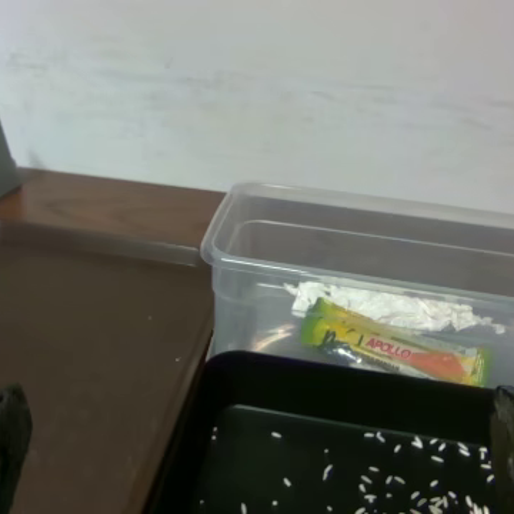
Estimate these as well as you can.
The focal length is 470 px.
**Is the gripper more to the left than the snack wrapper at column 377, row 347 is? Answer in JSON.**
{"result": true}

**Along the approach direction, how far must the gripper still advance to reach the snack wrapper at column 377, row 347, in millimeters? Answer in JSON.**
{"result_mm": 188}

